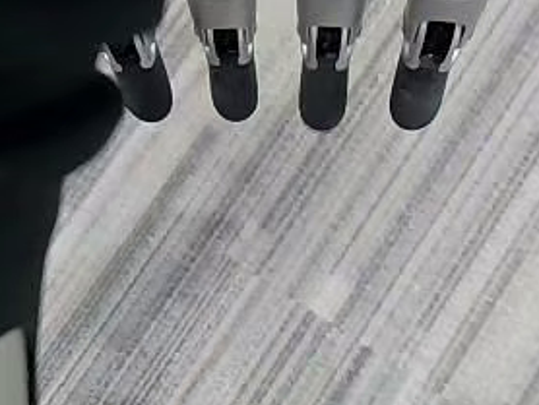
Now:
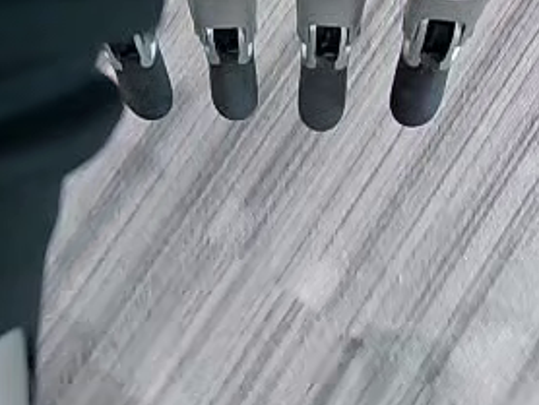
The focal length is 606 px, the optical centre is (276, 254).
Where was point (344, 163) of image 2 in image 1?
[354, 186]
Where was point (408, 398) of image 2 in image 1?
[419, 404]
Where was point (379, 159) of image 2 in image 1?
[387, 181]
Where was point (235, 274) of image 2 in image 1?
[255, 286]
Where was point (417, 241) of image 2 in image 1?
[425, 254]
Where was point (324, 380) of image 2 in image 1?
[337, 386]
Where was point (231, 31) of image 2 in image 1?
on the gripper
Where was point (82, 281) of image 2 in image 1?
[122, 295]
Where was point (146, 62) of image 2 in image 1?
on the gripper
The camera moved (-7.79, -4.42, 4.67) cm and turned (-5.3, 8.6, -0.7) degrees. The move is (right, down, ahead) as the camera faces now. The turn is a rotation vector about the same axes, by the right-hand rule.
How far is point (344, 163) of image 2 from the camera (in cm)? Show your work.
In image 1: (354, 186)
Lens distortion: small
Without the rotation = (354, 186) rotated by (5.3, -8.6, 0.7) degrees = (264, 130)
Disparity in x = 264 - 344 = -80 px
Pixels from centre = 264 - 276 = -12 px
Depth = (focal length * move right - pixels from centre * move ahead) / disparity = (606 * (-7.79) - (-12) * 4.67) / (-80) = (-4720.74 - (-56.04)) / (-80) = -4664.7 / (-80) = 58.3 cm
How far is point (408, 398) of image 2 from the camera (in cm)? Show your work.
In image 1: (419, 404)
Lens distortion: small
Without the rotation = (419, 404) rotated by (5.3, -8.6, 0.7) degrees = (322, 344)
Disparity in x = 322 - 408 = -86 px
Pixels from centre = 322 - 276 = 46 px
Depth = (focal length * move right - pixels from centre * move ahead) / disparity = (606 * (-7.79) - 46 * 4.67) / (-86) = (-4720.74 - 214.82) / (-86) = -4935.56 / (-86) = 57.4 cm
